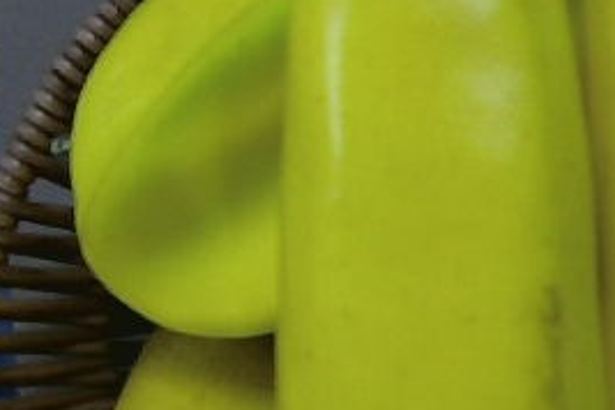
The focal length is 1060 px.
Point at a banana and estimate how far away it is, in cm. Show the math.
Position in the image: (438, 321)
Endpoints: (279, 306), (592, 289)
Apparent size = √((592 - 279)² + (306 - 289)²) = 313 px
Actual size ≈ 3.8 cm
Depth = focal length × actual size / apparent size = 1060 × 3.8 / 313 = 12.9 cm
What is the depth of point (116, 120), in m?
0.17
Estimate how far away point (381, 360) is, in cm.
12.4
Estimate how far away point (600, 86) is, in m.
0.13
